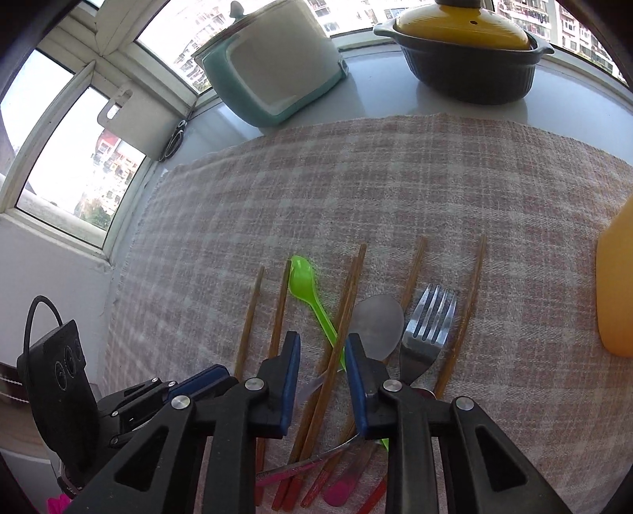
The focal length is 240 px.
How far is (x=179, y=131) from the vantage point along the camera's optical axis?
0.455m

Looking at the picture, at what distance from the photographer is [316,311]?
0.550 ft

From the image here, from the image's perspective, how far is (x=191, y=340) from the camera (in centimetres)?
22.6

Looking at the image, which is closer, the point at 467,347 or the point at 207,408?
the point at 207,408

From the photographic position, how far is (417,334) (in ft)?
0.422

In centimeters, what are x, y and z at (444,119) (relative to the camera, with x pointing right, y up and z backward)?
(11.7, 14.5, -17.1)

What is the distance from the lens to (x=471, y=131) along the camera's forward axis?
0.514ft

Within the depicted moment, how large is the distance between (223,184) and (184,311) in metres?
0.163

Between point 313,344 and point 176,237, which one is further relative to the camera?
point 176,237

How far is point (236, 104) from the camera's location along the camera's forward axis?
0.206 metres

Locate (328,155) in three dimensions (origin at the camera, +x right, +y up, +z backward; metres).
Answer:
(0.009, 0.115, -0.214)

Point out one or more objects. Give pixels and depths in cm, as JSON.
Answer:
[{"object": "green spoon", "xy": [306, 285], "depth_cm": 17.4}]

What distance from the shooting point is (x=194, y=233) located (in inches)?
10.86

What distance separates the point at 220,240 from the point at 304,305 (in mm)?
130

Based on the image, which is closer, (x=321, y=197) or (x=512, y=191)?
(x=512, y=191)

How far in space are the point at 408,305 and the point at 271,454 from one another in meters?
0.157

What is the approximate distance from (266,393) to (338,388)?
0.297 feet

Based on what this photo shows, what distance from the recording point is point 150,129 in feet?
1.397
